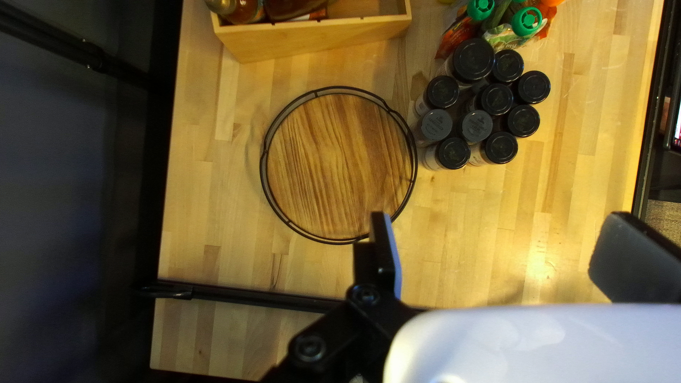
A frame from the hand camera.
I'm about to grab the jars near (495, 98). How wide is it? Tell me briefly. The jars near (495, 98): about 5.0 cm.
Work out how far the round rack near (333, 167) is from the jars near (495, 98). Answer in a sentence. I get 24.9 cm.
